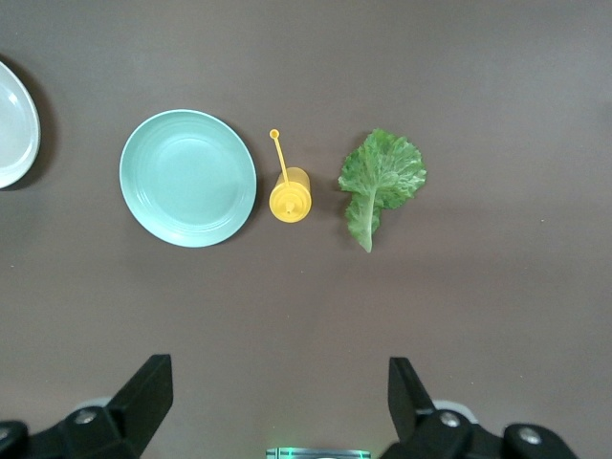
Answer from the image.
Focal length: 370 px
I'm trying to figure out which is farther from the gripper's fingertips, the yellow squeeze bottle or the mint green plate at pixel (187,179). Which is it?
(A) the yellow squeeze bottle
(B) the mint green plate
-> (B)
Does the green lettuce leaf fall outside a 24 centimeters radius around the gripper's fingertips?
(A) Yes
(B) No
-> (A)
